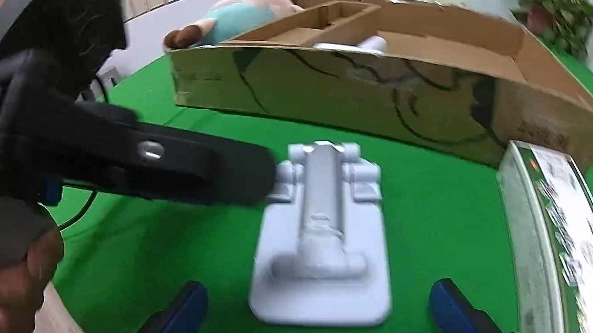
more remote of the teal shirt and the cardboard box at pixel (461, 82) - the teal shirt
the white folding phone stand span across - 6.4cm
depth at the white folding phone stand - 12.2cm
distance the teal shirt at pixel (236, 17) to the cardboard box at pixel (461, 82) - 22.2cm
